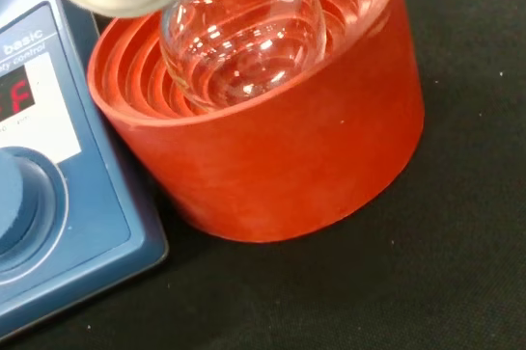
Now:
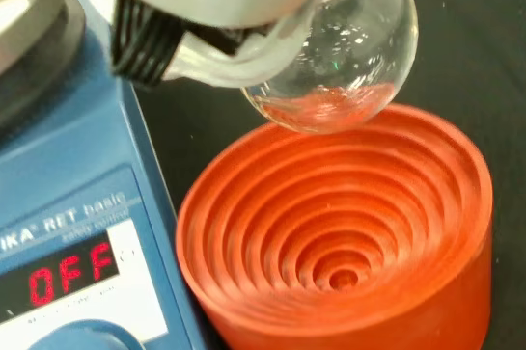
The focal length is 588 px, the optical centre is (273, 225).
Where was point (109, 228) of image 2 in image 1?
[26, 63]
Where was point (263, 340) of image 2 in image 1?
[161, 138]
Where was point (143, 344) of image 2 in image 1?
[57, 165]
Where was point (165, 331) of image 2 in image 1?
[79, 151]
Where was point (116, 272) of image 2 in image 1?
[32, 102]
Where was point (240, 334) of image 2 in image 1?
[142, 138]
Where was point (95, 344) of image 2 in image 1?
[2, 158]
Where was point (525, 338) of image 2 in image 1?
[456, 146]
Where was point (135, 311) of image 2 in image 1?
[50, 136]
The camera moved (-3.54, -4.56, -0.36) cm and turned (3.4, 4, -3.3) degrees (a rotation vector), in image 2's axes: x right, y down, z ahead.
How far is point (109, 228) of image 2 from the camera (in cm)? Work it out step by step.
Match in image 1: (26, 63)
Lens distortion: small
Corrected for the turn = (26, 63) rotated by (-3.4, -4, 3.3) degrees = (-10, 80)
Shift in y = 80 - 228 = -148 px
Pixels from centre = 80 - 225 = -145 px
Depth = (focal length * move down - pixels from centre * move ahead) / shift = (588 * (-4.56) - (-145) * (-0.36)) / (-148) = (-2681.28 - 52.2) / (-148) = -2733.48 / (-148) = 18.5 cm
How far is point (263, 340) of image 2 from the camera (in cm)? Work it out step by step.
Match in image 1: (161, 138)
Lens distortion: small
Corrected for the turn = (161, 138) rotated by (-3.4, -4, 3.3) degrees = (123, 165)
Shift in y = 165 - 340 = -175 px
Pixels from centre = 165 - 225 = -60 px
Depth = (focal length * move down - pixels from centre * move ahead) / shift = (588 * (-4.56) - (-60) * (-0.36)) / (-175) = (-2681.28 - 21.6) / (-175) = -2702.88 / (-175) = 15.4 cm
